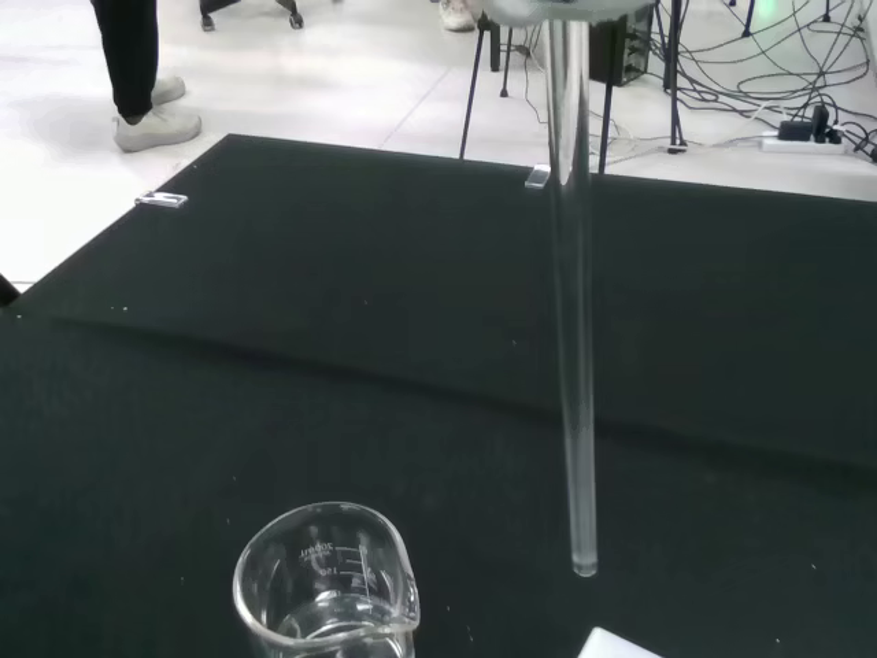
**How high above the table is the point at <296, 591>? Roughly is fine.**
2 in.

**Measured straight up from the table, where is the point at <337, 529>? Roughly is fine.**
3 in.

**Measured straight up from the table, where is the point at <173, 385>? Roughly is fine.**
0 in.

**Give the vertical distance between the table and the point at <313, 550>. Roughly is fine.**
3 in.

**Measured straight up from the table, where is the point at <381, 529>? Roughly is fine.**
4 in.

